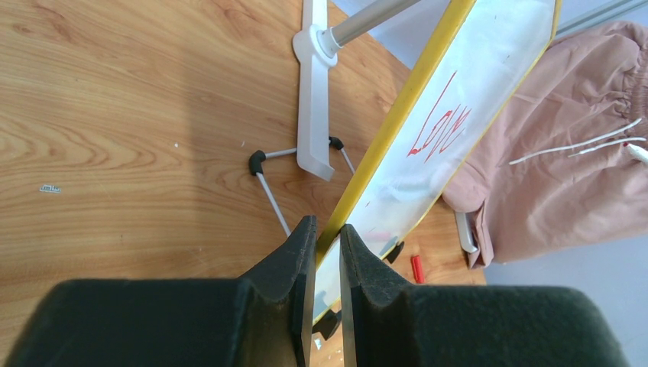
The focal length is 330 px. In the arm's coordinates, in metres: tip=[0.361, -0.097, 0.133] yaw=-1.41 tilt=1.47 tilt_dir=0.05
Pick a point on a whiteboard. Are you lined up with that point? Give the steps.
Whiteboard: pixel (494, 34)
Going straight down, the gripper lands at: (188, 275)
Offset right in the picture ≈ 0.004 m
Offset up in the picture ≈ 0.064 m
Picture right, in the arm's axes = (cos(yaw), sin(yaw)) = (cos(-1.41), sin(-1.41)) = (0.160, -0.987)
Picture up, in the arm's axes = (-sin(yaw), cos(yaw)) = (0.987, 0.160)
Move = offset right · picture right + offset up · picture up = 0.004 · (0.160, -0.987) + 0.064 · (0.987, 0.160) = (0.064, 0.006) m
Target = tip + move = (0.361, -0.097) + (0.064, 0.006) = (0.425, -0.091) m
Distance to move = √(0.064² + 0.006²) = 0.064 m
Lined up (within 0.02 m)? 0.064 ≥ 0.02, so no
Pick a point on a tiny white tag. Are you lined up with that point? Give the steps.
Tiny white tag: pixel (53, 189)
Going straight down, the gripper lands at: (188, 275)
Offset right in the picture ≈ -0.087 m
Offset up in the picture ≈ 0.024 m
Picture right, in the arm's axes = (cos(yaw), sin(yaw)) = (cos(-1.41), sin(-1.41)) = (0.160, -0.987)
Picture up, in the arm's axes = (-sin(yaw), cos(yaw)) = (0.987, 0.160)
Move = offset right · picture right + offset up · picture up = -0.087 · (0.160, -0.987) + 0.024 · (0.987, 0.160) = (0.010, 0.090) m
Target = tip + move = (0.361, -0.097) + (0.010, 0.090) = (0.371, -0.007) m
Distance to move = √(0.010² + 0.090²) = 0.091 m
Lined up (within 0.02 m)? 0.091 ≥ 0.02, so no
